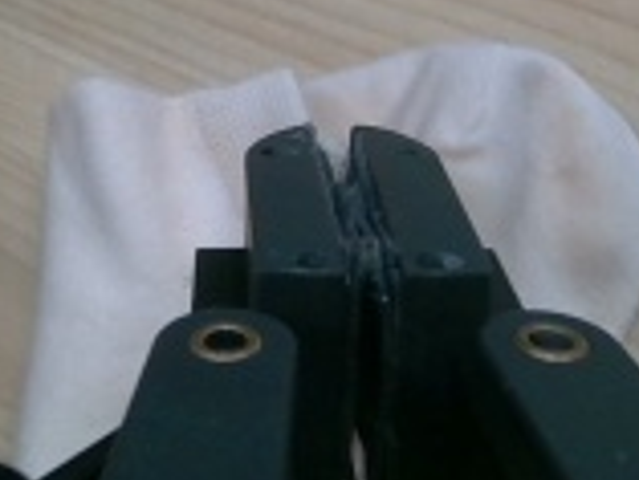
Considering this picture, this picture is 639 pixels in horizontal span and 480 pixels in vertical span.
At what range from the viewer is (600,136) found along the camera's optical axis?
14.1cm

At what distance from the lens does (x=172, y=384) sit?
66mm

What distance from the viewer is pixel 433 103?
0.518ft

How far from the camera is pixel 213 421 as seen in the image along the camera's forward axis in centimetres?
6.3

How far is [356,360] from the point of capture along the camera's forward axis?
8.5cm

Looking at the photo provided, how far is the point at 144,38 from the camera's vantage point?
18.6 cm

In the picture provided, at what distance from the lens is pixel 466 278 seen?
78 millimetres

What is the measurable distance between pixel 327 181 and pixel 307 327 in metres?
0.021

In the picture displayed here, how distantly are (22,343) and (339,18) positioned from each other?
0.090 metres

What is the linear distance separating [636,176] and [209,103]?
71 millimetres

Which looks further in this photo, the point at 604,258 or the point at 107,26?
the point at 107,26

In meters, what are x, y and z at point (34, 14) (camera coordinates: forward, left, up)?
(0.194, 0.065, 0.052)

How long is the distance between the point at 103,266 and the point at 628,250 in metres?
0.077

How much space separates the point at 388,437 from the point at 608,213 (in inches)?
2.63

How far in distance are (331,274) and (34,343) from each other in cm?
7.0

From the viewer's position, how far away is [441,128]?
0.503 ft

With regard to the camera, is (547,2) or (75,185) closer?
(75,185)

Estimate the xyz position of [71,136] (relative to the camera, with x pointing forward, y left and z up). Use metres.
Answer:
(0.151, 0.043, 0.018)

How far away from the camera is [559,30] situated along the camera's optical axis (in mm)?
173

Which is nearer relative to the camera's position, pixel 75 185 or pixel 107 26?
pixel 75 185

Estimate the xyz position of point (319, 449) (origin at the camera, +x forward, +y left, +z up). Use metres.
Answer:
(0.082, 0.000, -0.019)
